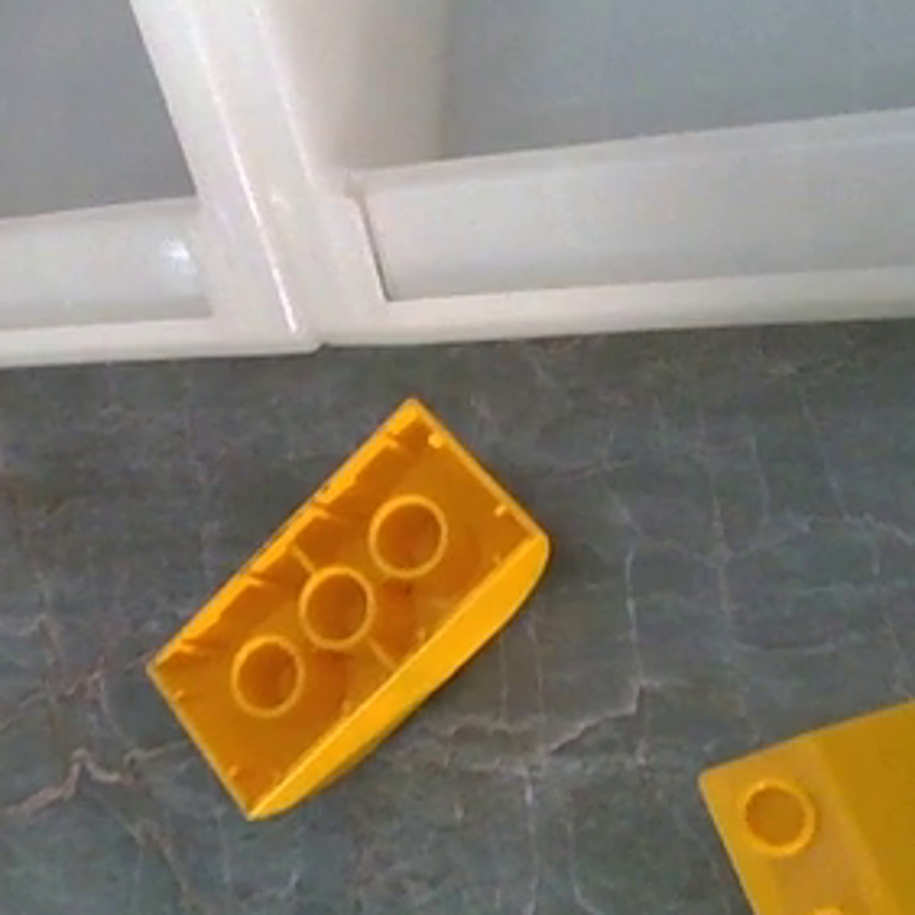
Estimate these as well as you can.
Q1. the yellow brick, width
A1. 1.4 inches

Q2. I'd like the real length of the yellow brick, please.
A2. 2.5 inches

